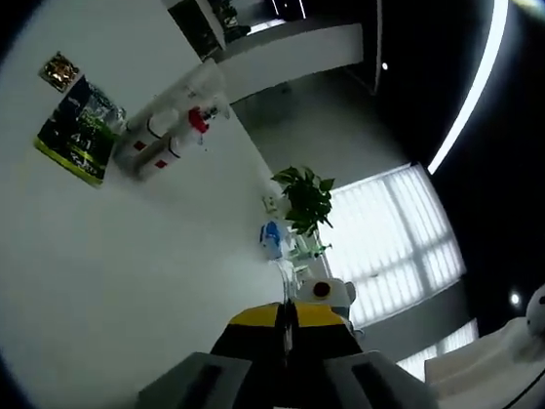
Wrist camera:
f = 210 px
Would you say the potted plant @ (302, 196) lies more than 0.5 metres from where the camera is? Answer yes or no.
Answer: Yes.
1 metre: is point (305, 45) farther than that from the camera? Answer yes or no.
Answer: Yes.
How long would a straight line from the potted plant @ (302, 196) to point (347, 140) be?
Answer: Approximately 2.1 metres.
